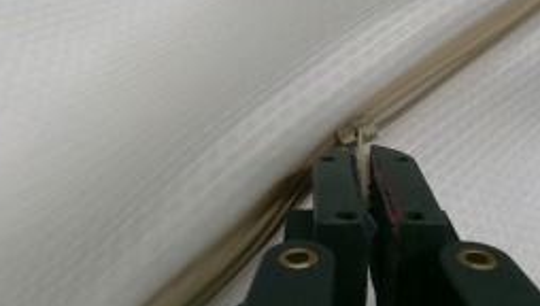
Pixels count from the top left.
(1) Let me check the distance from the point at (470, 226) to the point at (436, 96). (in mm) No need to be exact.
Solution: 37
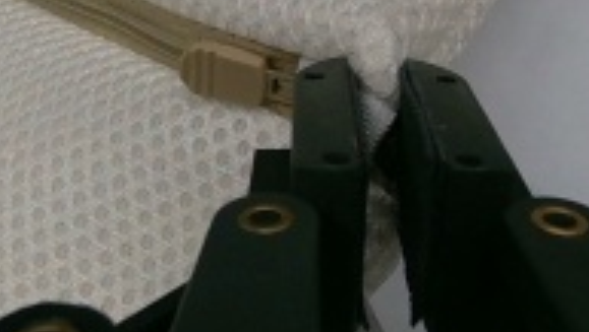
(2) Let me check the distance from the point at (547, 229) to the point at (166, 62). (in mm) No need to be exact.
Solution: 78
